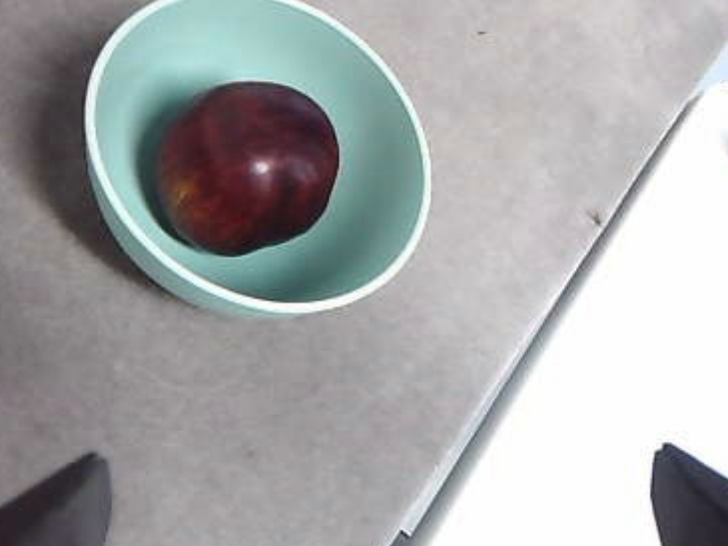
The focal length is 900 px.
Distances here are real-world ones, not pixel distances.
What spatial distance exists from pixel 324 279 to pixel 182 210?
5.5cm

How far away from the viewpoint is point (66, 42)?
343 millimetres

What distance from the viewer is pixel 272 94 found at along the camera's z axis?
303mm

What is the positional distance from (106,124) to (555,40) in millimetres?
257

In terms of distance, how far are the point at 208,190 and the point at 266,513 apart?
0.113 m

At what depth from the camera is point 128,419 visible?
30.5cm

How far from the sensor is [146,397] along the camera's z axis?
0.310 meters

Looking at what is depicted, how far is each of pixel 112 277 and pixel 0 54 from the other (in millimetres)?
92

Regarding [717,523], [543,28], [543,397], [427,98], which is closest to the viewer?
[717,523]

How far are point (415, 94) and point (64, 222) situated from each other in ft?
0.557

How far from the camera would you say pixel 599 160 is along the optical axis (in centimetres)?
44.8

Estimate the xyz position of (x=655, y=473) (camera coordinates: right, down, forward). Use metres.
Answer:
(0.039, 0.027, 0.121)

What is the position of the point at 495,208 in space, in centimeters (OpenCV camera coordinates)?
(6.0, -2.9, 40.8)

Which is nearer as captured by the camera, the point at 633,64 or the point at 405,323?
the point at 405,323

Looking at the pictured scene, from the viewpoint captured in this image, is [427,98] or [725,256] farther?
[725,256]

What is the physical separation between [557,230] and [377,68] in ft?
0.436

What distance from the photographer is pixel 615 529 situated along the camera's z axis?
376 mm

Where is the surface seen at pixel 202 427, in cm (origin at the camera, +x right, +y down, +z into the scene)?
(-5.6, 5.3, 31.5)

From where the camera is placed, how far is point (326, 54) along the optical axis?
0.339 meters

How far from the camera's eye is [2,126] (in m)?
0.321

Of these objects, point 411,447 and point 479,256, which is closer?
point 411,447

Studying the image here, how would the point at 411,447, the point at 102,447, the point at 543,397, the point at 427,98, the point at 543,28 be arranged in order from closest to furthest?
1. the point at 102,447
2. the point at 411,447
3. the point at 543,397
4. the point at 427,98
5. the point at 543,28

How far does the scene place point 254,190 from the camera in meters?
0.293
